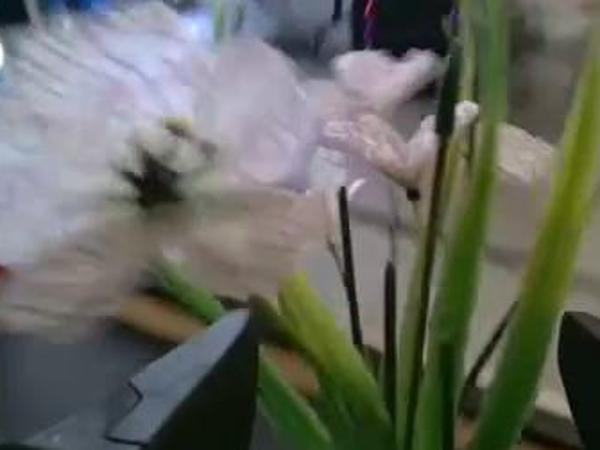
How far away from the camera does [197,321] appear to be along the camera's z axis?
43.1 centimetres

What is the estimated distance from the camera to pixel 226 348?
8.7 centimetres

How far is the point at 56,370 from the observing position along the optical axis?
0.40m

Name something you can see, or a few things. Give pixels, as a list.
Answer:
- green stems (445, 327)

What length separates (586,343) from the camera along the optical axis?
0.09m

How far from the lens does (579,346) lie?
0.304 ft

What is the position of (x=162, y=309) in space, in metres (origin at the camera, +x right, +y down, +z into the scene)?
(-0.099, 0.062, 0.442)

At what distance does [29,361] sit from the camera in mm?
403

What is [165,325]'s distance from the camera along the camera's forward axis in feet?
1.41

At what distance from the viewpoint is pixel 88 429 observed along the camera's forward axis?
0.07 meters
